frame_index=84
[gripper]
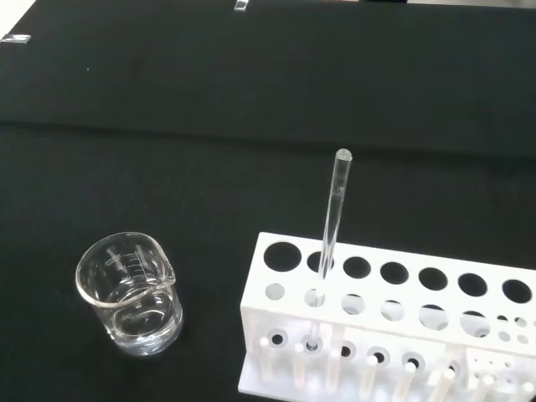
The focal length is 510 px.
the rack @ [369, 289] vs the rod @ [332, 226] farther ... the rack
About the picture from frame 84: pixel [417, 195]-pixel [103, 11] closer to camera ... pixel [417, 195]
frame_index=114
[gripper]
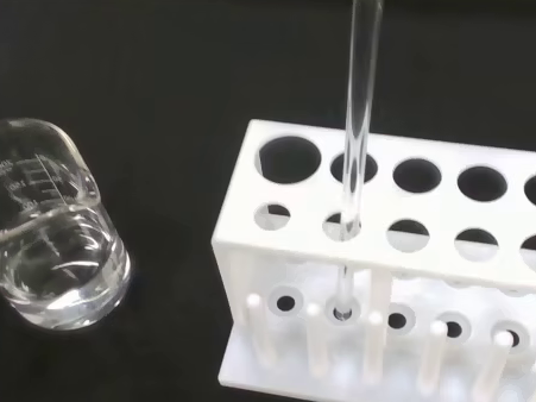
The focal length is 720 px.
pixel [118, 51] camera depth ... 516 millimetres
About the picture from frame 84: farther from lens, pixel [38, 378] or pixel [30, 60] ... pixel [30, 60]
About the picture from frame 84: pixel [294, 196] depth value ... 566 millimetres
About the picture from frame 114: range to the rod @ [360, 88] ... 235 millimetres
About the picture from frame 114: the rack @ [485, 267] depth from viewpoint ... 288 millimetres
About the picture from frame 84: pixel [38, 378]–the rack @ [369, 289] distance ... 291 millimetres
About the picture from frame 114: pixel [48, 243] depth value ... 337 millimetres
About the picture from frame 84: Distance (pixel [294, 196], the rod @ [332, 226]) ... 272 millimetres
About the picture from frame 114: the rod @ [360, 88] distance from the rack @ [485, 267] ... 101 millimetres
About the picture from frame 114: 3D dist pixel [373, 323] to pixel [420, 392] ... 65 millimetres
